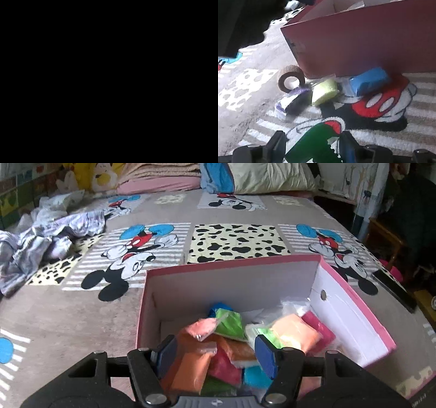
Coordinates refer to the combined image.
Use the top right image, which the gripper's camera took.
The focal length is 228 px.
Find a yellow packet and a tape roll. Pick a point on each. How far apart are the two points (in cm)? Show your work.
Yellow packet: pixel (325, 92), depth ≈ 32.4 cm
Tape roll: pixel (291, 79), depth ≈ 39.6 cm
Difference across the image ≈ 5.8 cm
Depth difference = 39.6 - 32.4 = 7.2 cm
Total distance = √(difference across the image² + depth difference²) = √(5.8² + 7.2²) = 9.2 cm
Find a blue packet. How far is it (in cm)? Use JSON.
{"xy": [369, 77], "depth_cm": 30.2}
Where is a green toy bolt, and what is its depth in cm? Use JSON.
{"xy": [321, 156], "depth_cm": 12.0}
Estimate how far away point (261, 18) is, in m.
0.236
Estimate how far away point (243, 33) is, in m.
0.226
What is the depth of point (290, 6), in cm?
93.3
